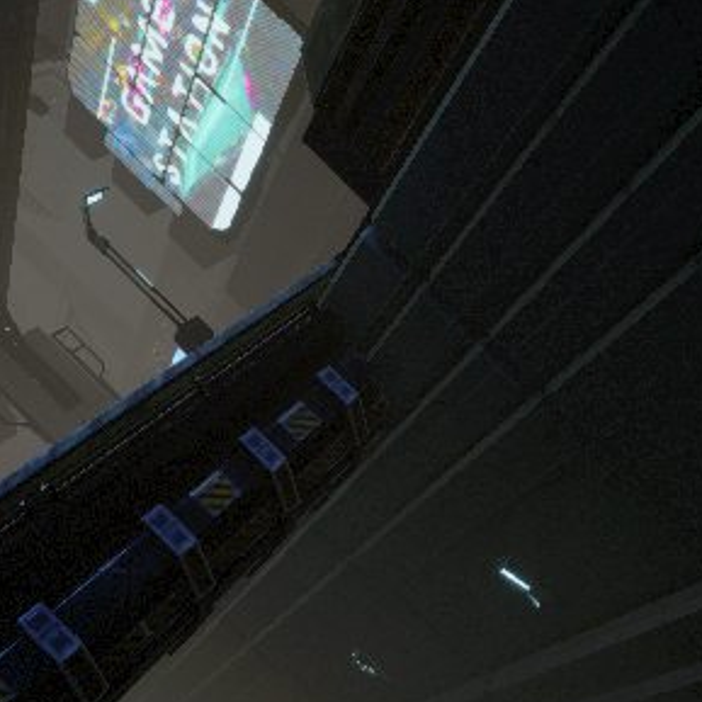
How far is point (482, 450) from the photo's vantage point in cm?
986

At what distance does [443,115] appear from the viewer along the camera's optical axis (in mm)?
7604

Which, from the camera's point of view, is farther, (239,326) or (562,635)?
(562,635)

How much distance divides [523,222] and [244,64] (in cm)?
1811

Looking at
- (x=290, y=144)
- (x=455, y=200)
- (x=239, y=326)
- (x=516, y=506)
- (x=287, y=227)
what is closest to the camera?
(x=455, y=200)

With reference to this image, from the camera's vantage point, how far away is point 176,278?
40.8 metres

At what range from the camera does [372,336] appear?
401 inches

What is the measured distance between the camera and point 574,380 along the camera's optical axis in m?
8.28

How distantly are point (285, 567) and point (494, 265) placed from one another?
8.85 metres

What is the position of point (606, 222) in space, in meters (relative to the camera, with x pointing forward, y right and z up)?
(7.04, 2.43, 1.22)

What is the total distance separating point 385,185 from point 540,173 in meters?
2.37

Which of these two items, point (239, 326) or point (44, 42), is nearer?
point (239, 326)

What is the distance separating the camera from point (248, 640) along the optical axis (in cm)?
1862

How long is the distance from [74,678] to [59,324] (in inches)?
1848

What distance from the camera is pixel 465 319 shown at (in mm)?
9034

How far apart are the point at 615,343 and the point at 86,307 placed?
4435 cm

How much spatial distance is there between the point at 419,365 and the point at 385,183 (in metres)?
2.28

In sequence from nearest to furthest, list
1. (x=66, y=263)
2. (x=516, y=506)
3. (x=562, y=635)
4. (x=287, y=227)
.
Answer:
(x=516, y=506), (x=562, y=635), (x=287, y=227), (x=66, y=263)

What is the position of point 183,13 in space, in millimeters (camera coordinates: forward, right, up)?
(24096, -4747, 10023)

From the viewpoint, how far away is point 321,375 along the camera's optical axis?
977 cm

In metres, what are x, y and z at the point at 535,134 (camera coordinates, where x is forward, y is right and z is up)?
(7.29, 1.80, 2.10)

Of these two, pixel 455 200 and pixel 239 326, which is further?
pixel 239 326

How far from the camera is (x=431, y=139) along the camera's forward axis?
25.8 ft
